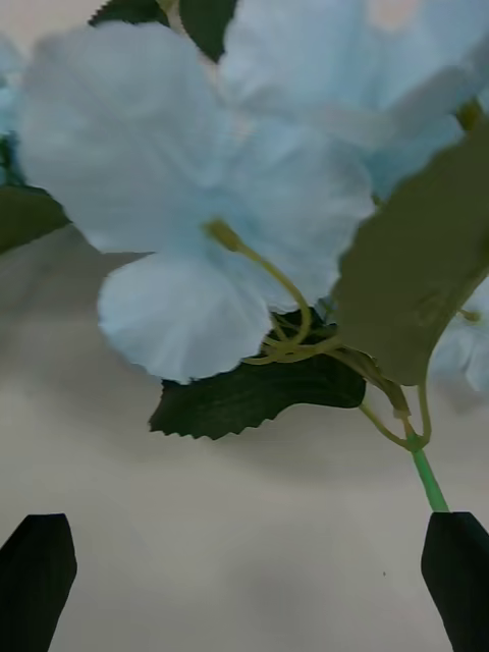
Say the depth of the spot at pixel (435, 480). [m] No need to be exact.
approximately 0.16 m
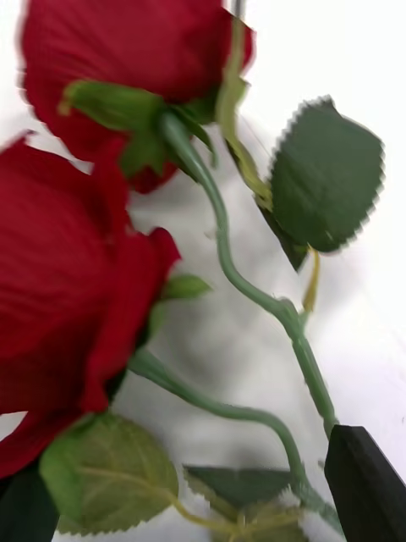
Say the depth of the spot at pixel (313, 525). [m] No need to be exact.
approximately 0.13 m
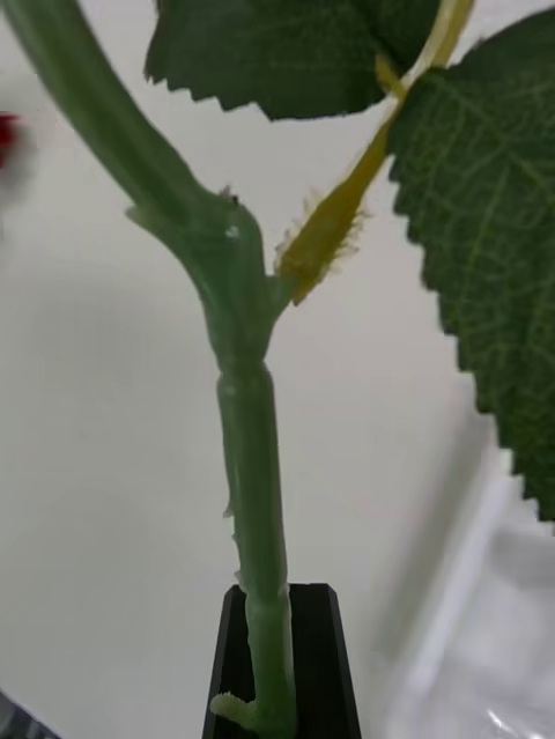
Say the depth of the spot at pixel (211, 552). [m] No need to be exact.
approximately 0.36 m
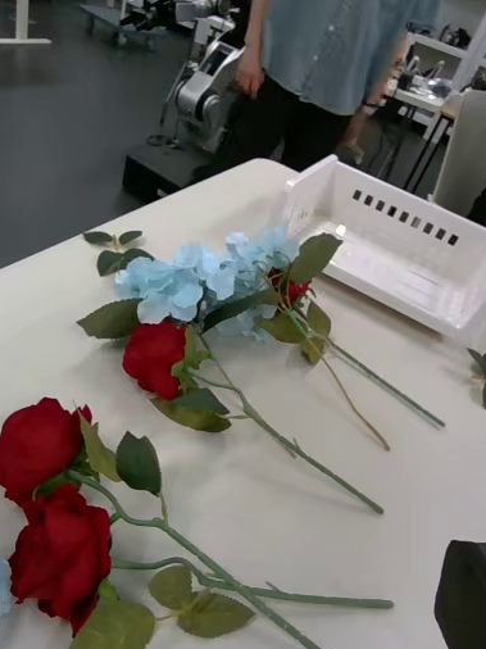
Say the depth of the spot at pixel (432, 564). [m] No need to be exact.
approximately 0.49 m
